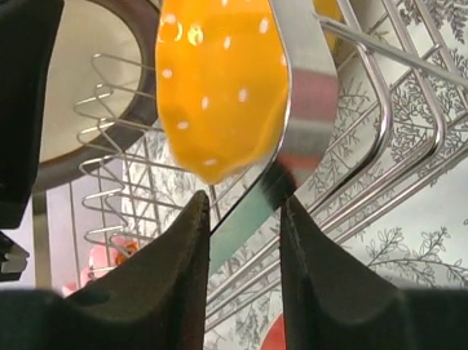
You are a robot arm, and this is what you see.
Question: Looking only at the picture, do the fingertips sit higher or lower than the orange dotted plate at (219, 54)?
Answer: lower

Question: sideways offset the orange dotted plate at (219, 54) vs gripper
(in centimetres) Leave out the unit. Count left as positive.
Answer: +2.1

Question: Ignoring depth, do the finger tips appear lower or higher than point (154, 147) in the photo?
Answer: lower

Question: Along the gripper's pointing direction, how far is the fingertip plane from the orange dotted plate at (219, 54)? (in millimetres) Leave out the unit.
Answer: 169

